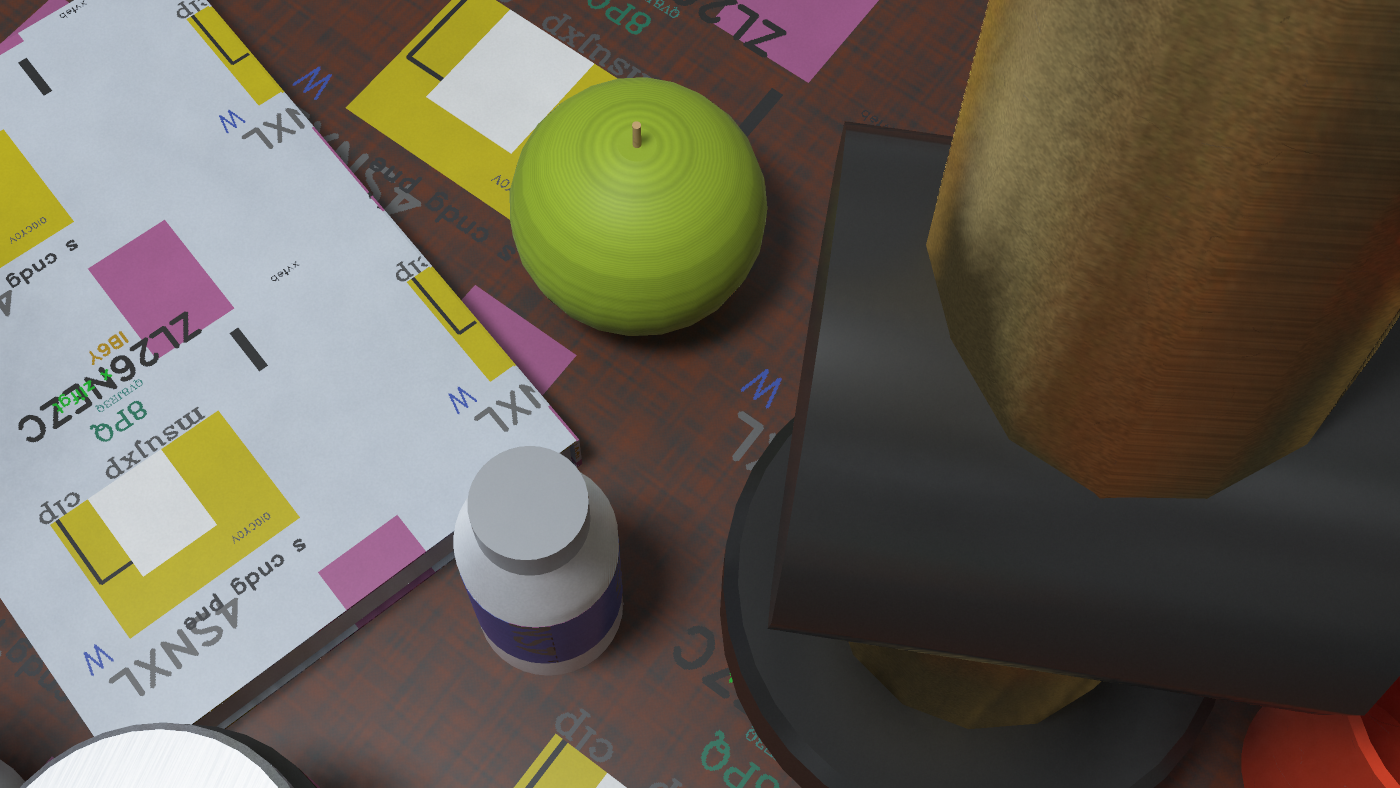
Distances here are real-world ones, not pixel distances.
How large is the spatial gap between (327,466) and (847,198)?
0.756ft

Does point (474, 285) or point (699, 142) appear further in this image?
point (474, 285)

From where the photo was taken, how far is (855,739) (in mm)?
437

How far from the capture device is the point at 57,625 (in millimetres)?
458

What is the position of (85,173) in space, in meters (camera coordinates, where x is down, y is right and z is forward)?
(-0.070, -0.196, 0.516)

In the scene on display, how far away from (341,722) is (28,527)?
10.7cm

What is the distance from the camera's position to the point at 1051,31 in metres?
0.230

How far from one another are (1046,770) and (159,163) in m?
0.329

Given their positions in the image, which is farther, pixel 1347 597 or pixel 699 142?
pixel 699 142

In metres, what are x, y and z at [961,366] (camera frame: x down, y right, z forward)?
(-0.005, 0.047, 0.293)

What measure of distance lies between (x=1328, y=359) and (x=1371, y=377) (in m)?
0.035

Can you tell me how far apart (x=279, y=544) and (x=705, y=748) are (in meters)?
0.137

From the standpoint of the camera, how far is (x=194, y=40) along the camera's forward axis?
53.7cm

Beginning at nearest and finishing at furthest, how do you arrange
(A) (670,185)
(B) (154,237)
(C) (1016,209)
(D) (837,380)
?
(C) (1016,209) → (D) (837,380) → (A) (670,185) → (B) (154,237)

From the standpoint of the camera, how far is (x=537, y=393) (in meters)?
0.491

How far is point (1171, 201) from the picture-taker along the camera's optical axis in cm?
23.2

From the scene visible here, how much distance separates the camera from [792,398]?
515mm

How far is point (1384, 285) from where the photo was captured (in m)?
0.247

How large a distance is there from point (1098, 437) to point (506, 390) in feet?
0.806

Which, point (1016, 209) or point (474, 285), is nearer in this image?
point (1016, 209)

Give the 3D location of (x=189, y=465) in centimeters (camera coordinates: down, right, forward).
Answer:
(2.1, -15.1, 47.8)

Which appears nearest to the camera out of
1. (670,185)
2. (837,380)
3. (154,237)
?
(837,380)

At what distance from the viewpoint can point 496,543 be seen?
397 mm
